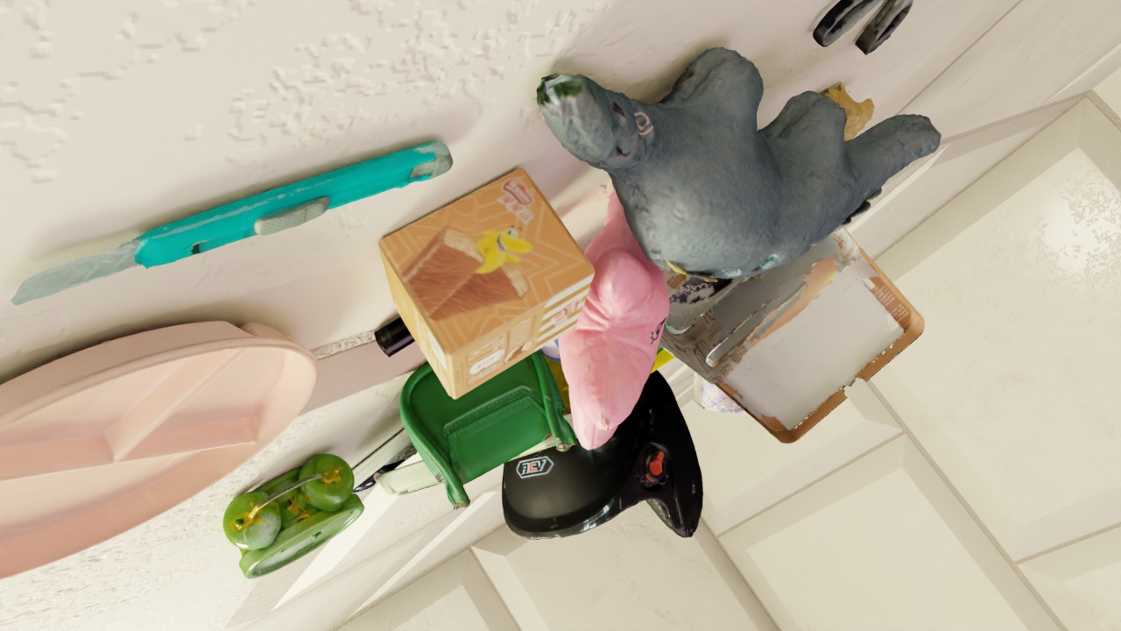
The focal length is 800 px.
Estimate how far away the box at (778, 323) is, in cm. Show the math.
Opposite edges: (705, 380), (861, 247)
True size ~ 18.3 cm
Apparent size = sqrt((861 - 705)**2 + (380 - 247)**2) = 205 px
Depth = focal length * true size / apparent size = 800 * 18.3 / 205 = 71.4 cm
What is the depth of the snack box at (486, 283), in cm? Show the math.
Opposite edges: (403, 322), (566, 226)
True size ~ 11.1 cm
Apparent size = sqrt((566 - 403)**2 + (322 - 226)**2) = 189 px
Depth = focal length * true size / apparent size = 800 * 11.1 / 189 = 47.0 cm
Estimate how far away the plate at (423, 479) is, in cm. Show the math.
Opposite edges: (385, 490), (551, 437)
True size ~ 17.8 cm
Apparent size = sqrt((551 - 385)**2 + (490 - 437)**2) = 174 px
Depth = focal length * true size / apparent size = 800 * 17.8 / 174 = 81.8 cm
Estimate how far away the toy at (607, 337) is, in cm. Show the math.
Opposite edges: (615, 194), (589, 450)
True size ~ 18.2 cm
Apparent size = sqrt((615 - 589)**2 + (450 - 194)**2) = 257 px
Depth = focal length * true size / apparent size = 800 * 18.2 / 257 = 56.7 cm
